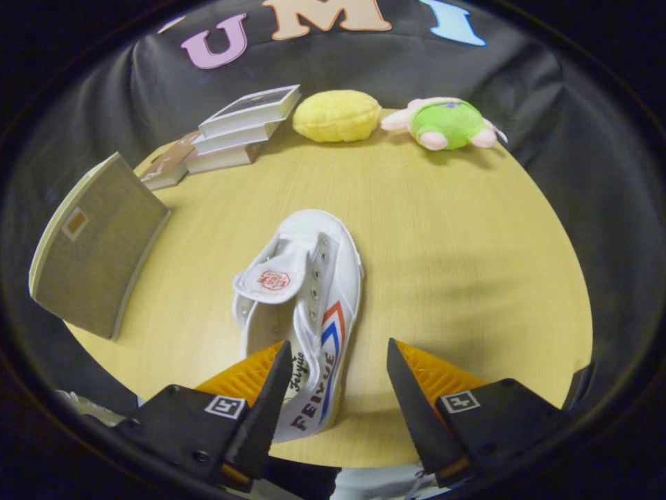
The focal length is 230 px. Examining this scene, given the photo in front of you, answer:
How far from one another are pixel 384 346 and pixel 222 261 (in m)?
0.218

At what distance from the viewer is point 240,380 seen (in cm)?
8.9

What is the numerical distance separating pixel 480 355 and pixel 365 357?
111 mm

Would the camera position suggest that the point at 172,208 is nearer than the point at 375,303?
No

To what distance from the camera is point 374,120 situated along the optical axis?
1.118ft

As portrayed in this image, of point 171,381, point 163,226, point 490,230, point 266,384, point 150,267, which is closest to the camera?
point 266,384

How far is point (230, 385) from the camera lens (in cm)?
8.3

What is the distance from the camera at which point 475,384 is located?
0.244 feet

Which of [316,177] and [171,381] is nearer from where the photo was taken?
[171,381]

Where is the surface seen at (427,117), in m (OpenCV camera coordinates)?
(0.148, -0.249, 0.285)

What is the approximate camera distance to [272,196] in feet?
1.057

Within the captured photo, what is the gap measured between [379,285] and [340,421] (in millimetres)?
155

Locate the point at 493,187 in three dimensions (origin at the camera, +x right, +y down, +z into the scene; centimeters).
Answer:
(25.4, -11.7, 28.5)

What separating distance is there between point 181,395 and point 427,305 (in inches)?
8.15

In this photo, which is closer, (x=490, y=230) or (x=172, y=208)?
(x=490, y=230)

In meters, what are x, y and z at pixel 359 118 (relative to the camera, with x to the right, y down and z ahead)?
(0.042, -0.257, 0.324)

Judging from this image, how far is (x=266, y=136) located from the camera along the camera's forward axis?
0.354 metres

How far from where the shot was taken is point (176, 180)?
1.265 ft

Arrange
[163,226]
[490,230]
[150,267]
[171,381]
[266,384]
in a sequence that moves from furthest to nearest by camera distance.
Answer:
1. [163,226]
2. [150,267]
3. [490,230]
4. [171,381]
5. [266,384]

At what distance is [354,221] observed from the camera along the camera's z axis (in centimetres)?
27.1

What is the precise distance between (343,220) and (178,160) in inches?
17.21

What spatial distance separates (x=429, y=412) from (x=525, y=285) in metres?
0.224

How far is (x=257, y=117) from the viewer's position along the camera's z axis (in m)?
0.322
